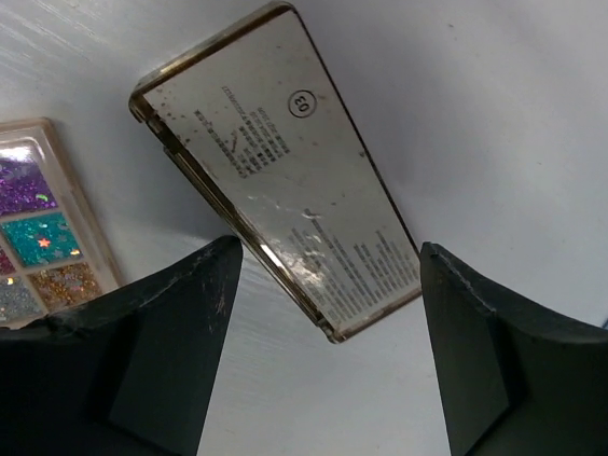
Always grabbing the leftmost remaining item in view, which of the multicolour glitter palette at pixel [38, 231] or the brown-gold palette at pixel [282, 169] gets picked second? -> The brown-gold palette
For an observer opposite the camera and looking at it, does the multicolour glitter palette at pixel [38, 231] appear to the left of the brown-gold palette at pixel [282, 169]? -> No
